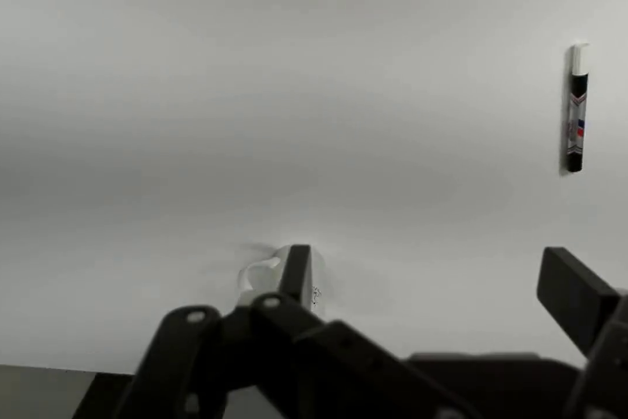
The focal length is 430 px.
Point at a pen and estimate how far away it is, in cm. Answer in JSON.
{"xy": [580, 70], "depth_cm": 42.8}
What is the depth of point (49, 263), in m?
0.593
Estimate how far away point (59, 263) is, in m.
0.593
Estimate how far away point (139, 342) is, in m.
0.691
